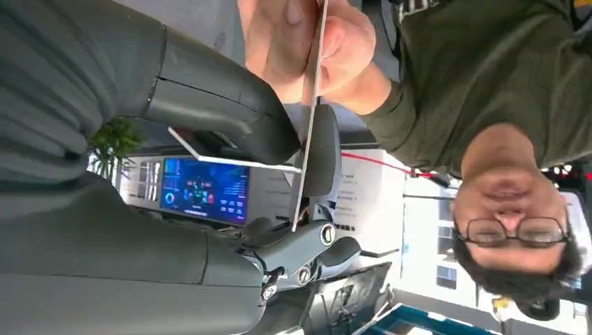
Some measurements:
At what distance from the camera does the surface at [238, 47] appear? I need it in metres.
1.238 metres.

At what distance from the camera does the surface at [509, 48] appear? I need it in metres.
0.629 metres.

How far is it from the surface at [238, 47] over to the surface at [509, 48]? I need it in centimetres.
95.1 centimetres.

